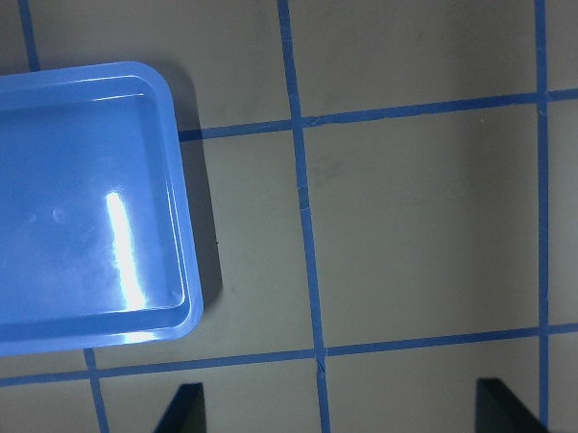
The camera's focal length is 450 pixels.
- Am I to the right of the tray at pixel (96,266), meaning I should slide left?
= yes
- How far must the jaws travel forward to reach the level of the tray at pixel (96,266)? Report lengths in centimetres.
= 30.0
